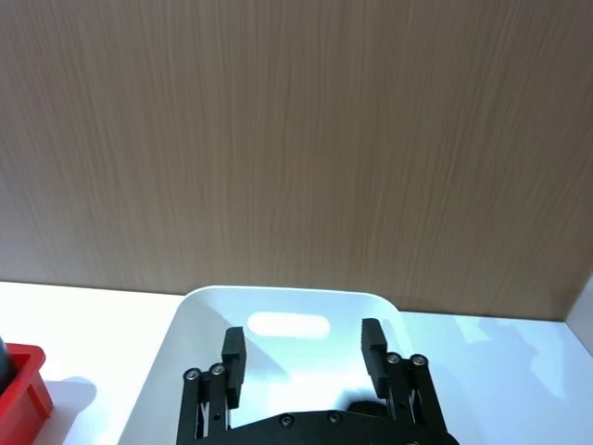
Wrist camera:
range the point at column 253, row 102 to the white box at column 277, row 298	193 mm.
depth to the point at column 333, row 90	350 mm.
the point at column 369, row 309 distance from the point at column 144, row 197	281 mm.
